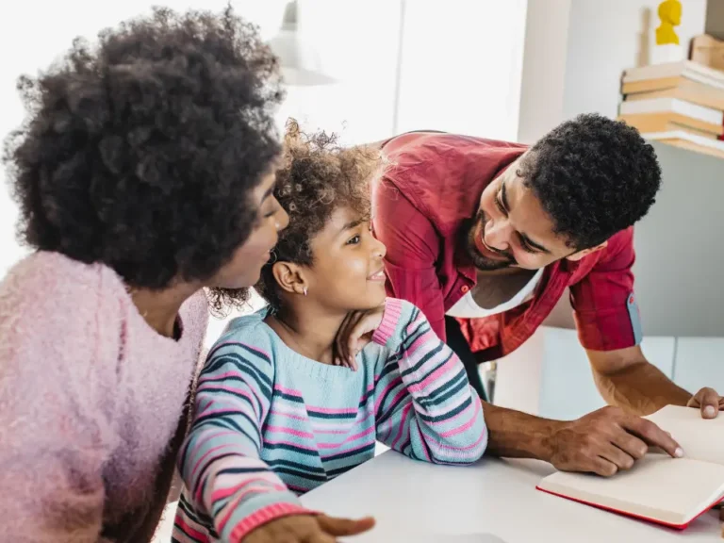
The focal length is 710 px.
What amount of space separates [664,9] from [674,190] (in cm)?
55

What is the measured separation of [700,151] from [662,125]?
0.62ft

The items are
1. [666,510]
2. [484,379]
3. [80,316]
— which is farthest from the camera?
[484,379]

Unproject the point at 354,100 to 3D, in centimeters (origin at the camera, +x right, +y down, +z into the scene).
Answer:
(-2, -53, 218)

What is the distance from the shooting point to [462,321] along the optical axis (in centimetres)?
159

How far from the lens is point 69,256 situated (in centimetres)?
59

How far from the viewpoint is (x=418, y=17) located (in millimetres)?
2340

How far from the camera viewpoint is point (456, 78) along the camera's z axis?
2414 mm

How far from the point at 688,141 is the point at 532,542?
1792 millimetres

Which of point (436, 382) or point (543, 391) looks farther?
point (543, 391)

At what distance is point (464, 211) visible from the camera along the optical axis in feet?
4.13

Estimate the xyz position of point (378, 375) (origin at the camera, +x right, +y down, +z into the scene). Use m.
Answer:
(0.02, 0.14, 0.93)

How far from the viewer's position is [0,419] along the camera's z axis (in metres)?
0.52

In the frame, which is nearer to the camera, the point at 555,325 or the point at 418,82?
the point at 555,325

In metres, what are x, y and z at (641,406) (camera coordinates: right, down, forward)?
(0.53, 0.25, 1.33)

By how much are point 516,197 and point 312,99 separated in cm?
106

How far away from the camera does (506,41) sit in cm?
246

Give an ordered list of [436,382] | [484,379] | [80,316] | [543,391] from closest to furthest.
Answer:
[80,316] < [436,382] < [543,391] < [484,379]

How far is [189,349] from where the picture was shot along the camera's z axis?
732 mm

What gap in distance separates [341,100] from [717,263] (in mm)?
1282

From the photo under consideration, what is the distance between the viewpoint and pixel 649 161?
1.11 m

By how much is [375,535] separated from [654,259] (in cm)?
164

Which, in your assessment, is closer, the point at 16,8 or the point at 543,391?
the point at 16,8
